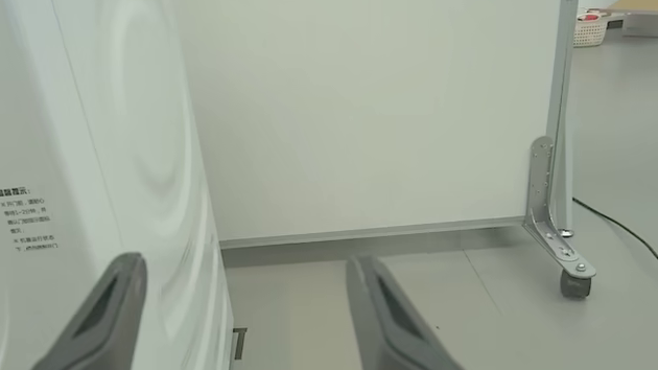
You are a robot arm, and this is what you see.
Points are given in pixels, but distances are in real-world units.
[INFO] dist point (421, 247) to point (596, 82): 152.3cm
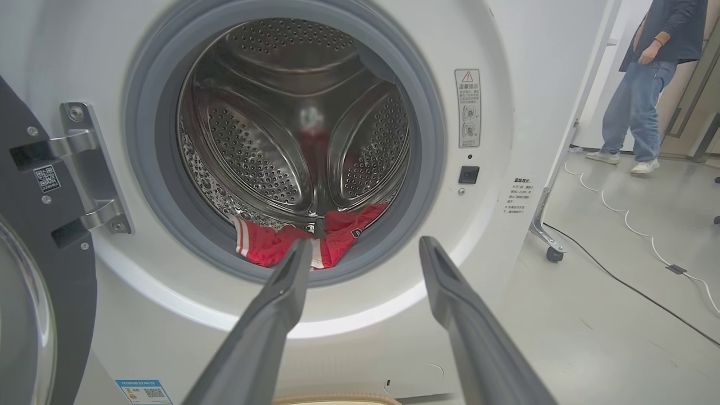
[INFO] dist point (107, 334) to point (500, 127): 54.7cm
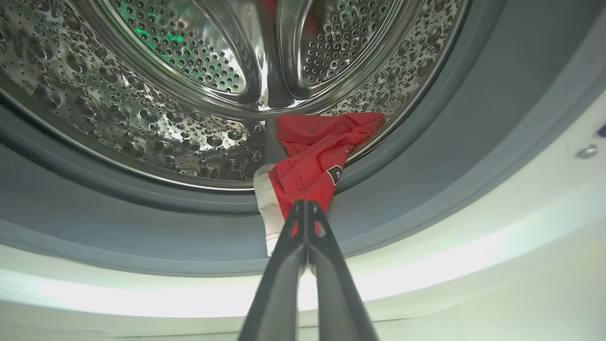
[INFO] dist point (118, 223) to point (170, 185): 5.5cm
